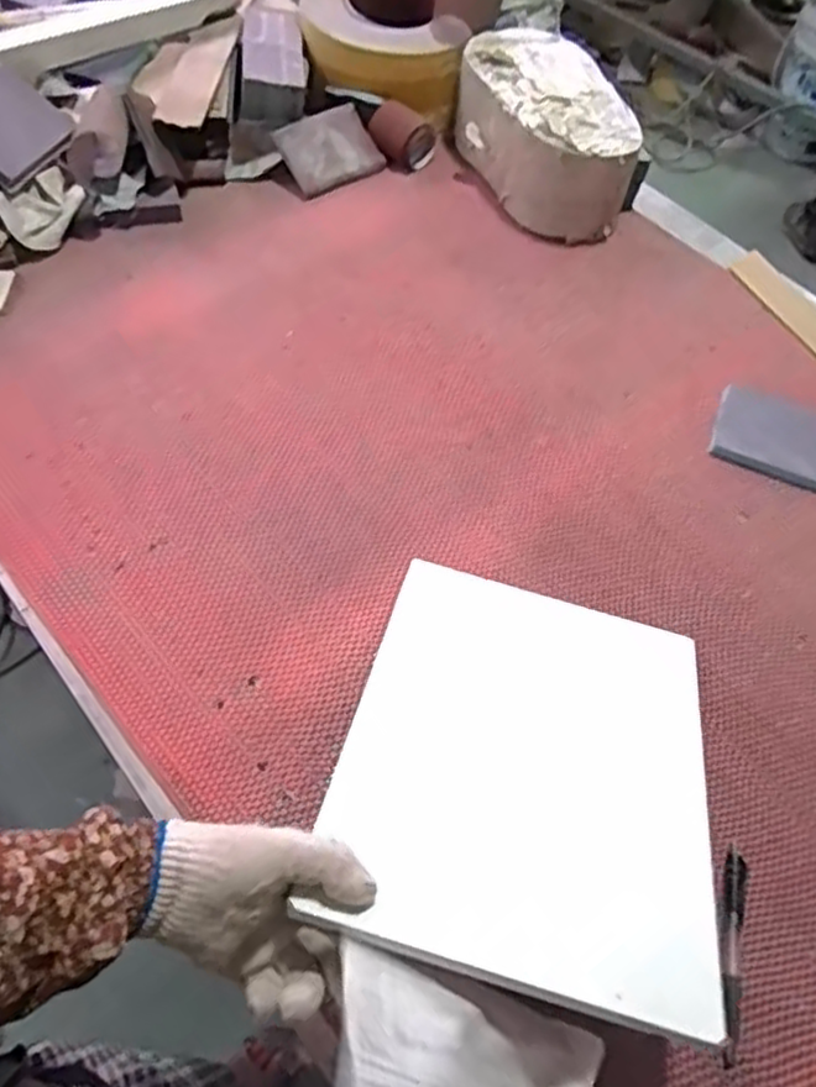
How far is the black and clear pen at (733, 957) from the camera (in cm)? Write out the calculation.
Opposite edges: (737, 850), (724, 1066)
True size across the line of sight ≈ 15.3 cm
Size in the image = √((737 - 724)² + (1066 - 850)²) = 216 px
Focal length ≈ 810 px
Distance = focal length × true size / size in the image = 810 × 15.3 / 216 = 57.4 cm
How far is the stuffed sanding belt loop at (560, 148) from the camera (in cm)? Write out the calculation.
Opposite edges: (547, 31), (547, 239)
True size across the line of sight ≈ 25.7 cm
Size in the image = 239 - 31 = 208 px
Distance = focal length × true size / size in the image = 810 × 25.7 / 208 = 100.1 cm
